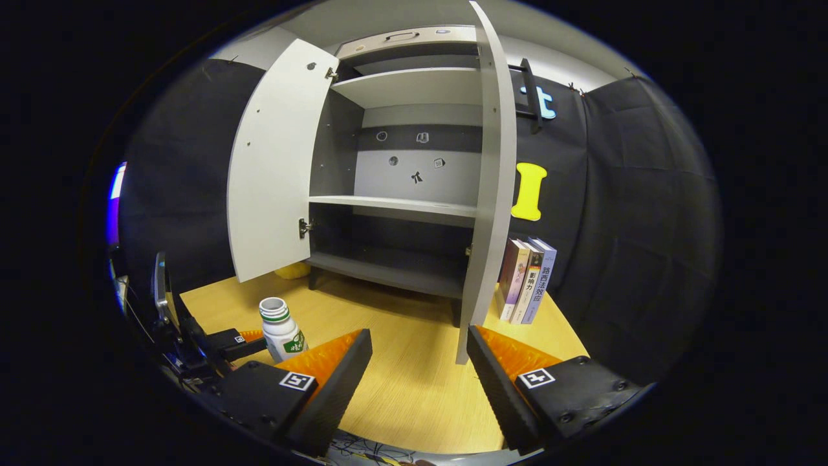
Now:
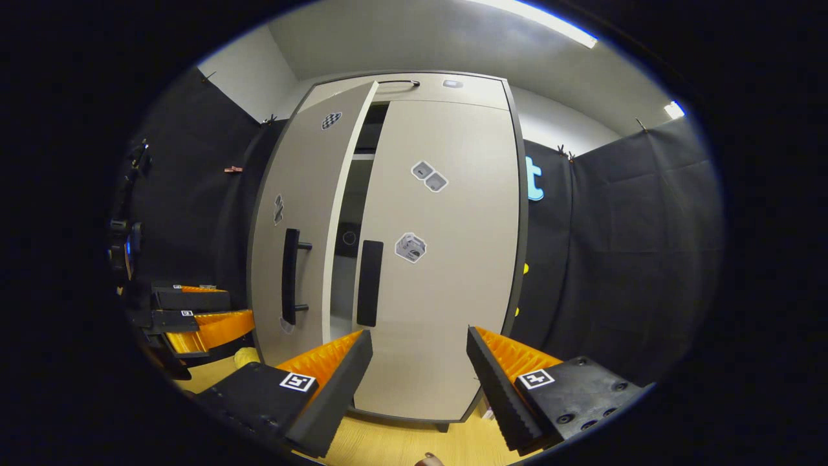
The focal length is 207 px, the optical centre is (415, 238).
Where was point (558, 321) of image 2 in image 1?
[583, 237]
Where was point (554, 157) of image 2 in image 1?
[565, 91]
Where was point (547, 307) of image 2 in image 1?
[571, 218]
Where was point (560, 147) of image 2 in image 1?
[570, 84]
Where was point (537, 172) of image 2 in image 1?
[547, 98]
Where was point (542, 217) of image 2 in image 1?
[558, 135]
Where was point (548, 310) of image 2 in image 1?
[572, 223]
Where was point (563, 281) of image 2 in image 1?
[585, 196]
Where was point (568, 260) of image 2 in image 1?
[588, 176]
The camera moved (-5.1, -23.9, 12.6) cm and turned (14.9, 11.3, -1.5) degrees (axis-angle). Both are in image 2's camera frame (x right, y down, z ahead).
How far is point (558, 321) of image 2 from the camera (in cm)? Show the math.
Same point in image 1: (583, 237)
Lens distortion: too large to triangulate
Depth ≈ 76.7 cm
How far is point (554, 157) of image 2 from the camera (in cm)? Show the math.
Same point in image 1: (565, 91)
Lens distortion: too large to triangulate
Depth ≈ 89.8 cm
